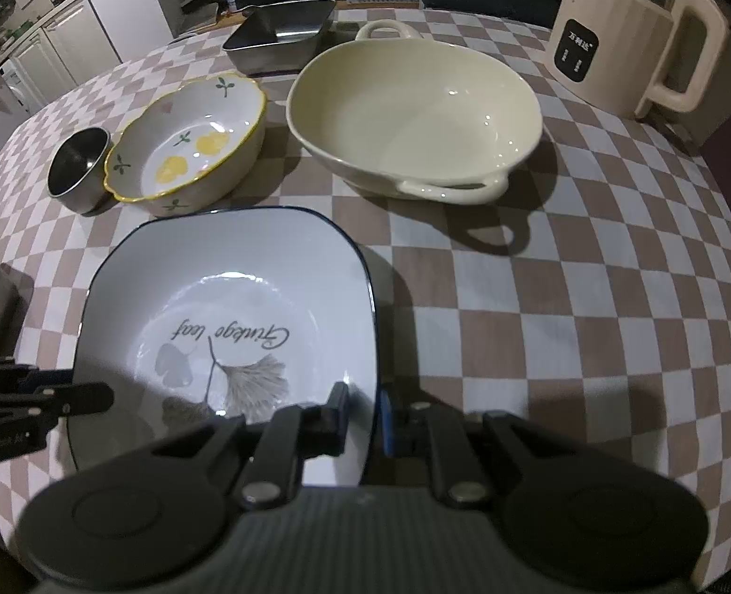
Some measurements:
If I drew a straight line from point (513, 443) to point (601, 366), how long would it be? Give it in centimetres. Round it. Straight line: 15 cm.
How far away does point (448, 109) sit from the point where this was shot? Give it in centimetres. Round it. Approximately 25 cm.
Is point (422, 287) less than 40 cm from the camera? Yep
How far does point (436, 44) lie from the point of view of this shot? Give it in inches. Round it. 9 in from the camera.
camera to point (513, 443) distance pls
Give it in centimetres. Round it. It's 7 cm away.
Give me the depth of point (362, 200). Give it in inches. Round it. It's about 9 in away.
